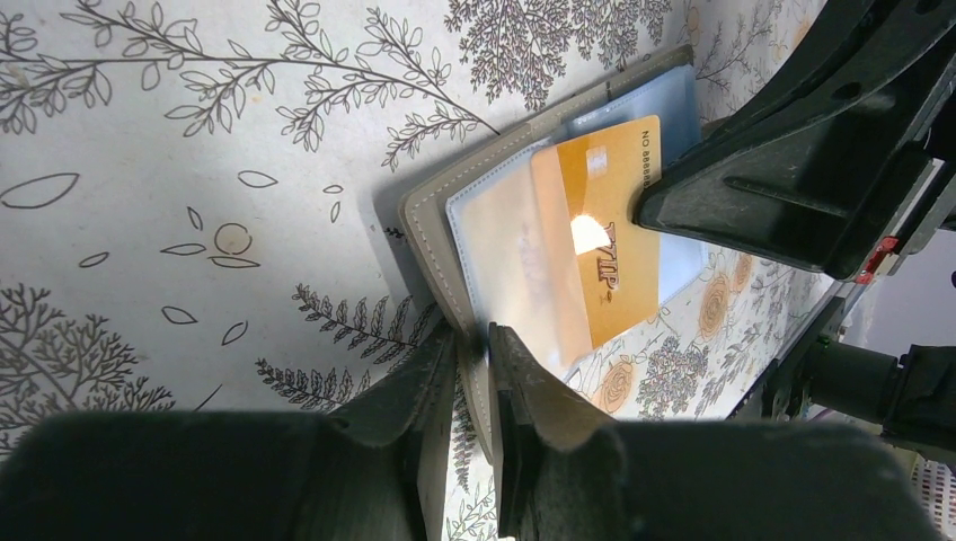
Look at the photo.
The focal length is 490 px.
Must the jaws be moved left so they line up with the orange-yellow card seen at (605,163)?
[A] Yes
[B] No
[B] No
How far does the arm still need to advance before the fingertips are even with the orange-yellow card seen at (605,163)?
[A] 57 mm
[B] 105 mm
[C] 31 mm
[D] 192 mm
[A] 57 mm
